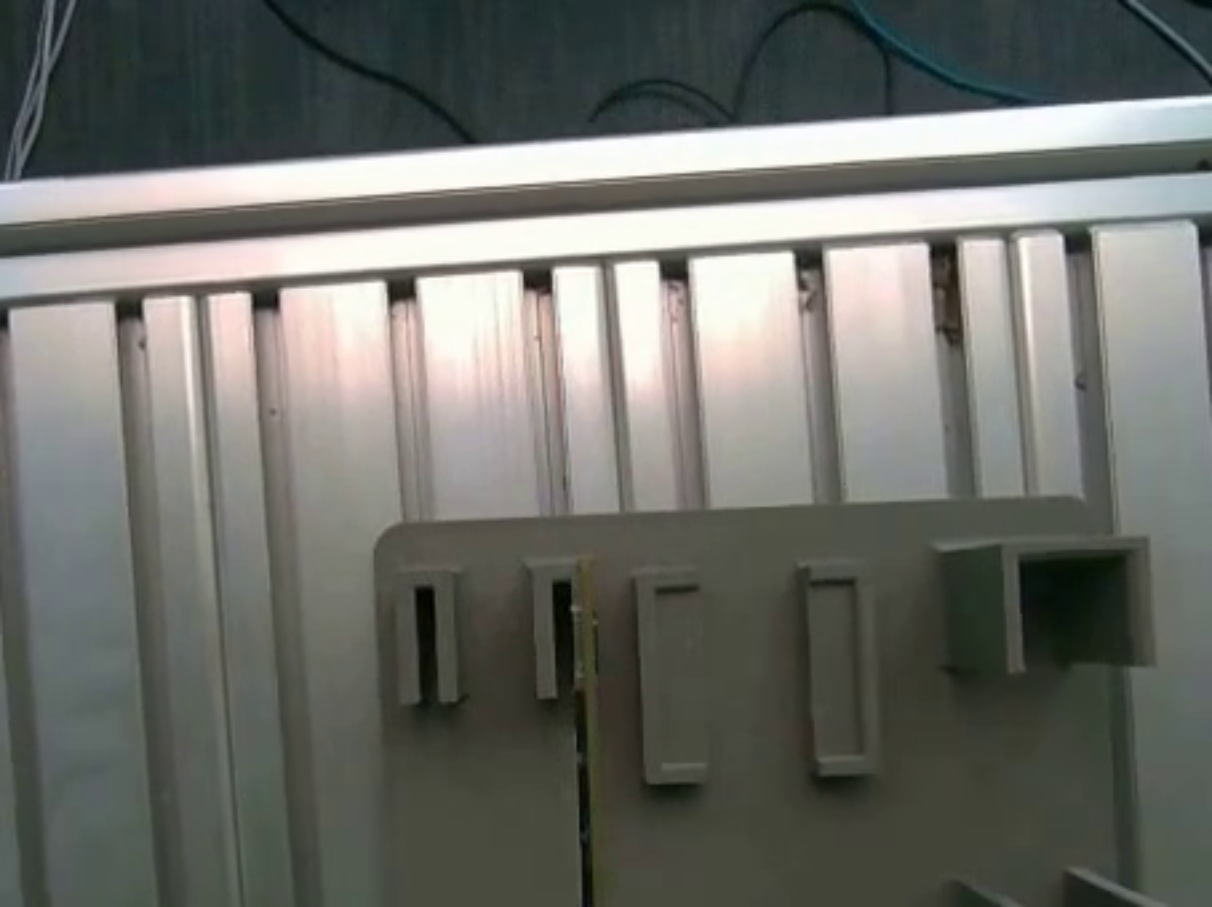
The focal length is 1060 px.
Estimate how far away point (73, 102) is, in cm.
115.1
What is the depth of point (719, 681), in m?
0.30
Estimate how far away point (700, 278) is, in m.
0.31
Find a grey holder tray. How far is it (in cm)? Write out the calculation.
Position in the image: (858, 697)
Edges: (391, 835), (1111, 804)
Apparent size = sqrt((1111 - 391)**2 + (835 - 804)**2) = 721 px
Actual size ~ 20.5 cm
Distance = focal length * actual size / apparent size = 1060 * 20.5 / 721 = 30.1 cm
